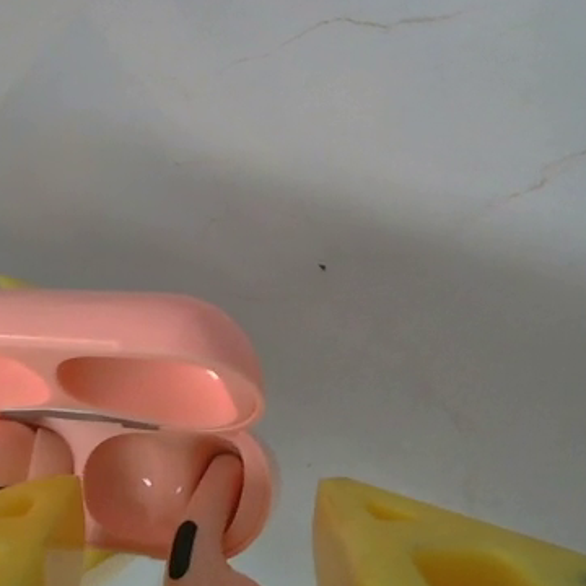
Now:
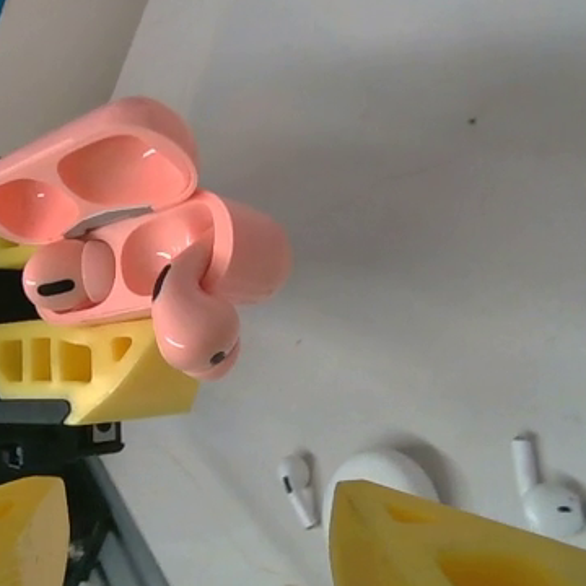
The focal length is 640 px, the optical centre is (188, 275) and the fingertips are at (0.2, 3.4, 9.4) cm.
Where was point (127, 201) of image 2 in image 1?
[132, 411]
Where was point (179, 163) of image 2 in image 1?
[243, 400]
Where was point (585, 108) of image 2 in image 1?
[428, 291]
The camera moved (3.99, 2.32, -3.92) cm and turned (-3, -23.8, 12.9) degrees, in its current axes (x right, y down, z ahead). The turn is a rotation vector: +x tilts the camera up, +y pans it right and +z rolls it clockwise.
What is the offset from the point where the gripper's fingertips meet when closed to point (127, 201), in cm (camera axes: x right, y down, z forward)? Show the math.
In image 1: (132, 411)
Lens distortion: small
With the camera's turn undone = (132, 411) rotated by (3, 23.8, -12.9) degrees = (433, 362)
Disparity in x = 433 - 127 = 306 px
Pixels from centre = 433 - 188 = 245 px
Depth = (focal length * move right - pixels from centre * move ahead) / disparity = (640 * 3.99 - 245 * (-3.92)) / 306 = (2553.6 - (-960.4)) / 306 = 3514 / 306 = 11.5 cm
Right of the camera = (x - centre x) * depth / focal length = (127 - 188) * 11.5 / 640 = -1.1 cm
Down from the camera = (y - centre y) * depth / focal length = (201 - 275) * 11.5 / 640 = -1.3 cm
From the fingertips = (right, down, depth) - fingertips = (-1.1, -1.3, 11.5) - (0.2, 3.4, 9.4) = (-1.3, -4.7, 2.1) cm
Between the fingers? no
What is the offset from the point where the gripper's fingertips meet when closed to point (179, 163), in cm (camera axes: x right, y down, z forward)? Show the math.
In image 1: (243, 400)
Lens distortion: small
With the camera's turn undone = (243, 400) rotated by (3, 23.8, -12.9) degrees = (563, 330)
Disparity in x = 563 - 179 = 384 px
Pixels from centre = 563 - 188 = 375 px
Depth = (focal length * move right - pixels from centre * move ahead) / disparity = (640 * 3.99 - 375 * (-3.92)) / 384 = (2553.6 - (-1470)) / 384 = 4023.6 / 384 = 10.5 cm
Right of the camera = (x - centre x) * depth / focal length = (179 - 188) * 10.5 / 640 = -0.1 cm
Down from the camera = (y - centre y) * depth / focal length = (163 - 275) * 10.5 / 640 = -1.8 cm
From the fingertips = (right, down, depth) - fingertips = (-0.1, -1.8, 10.5) - (0.2, 3.4, 9.4) = (-0.3, -5.2, 1.1) cm
Between the fingers? no
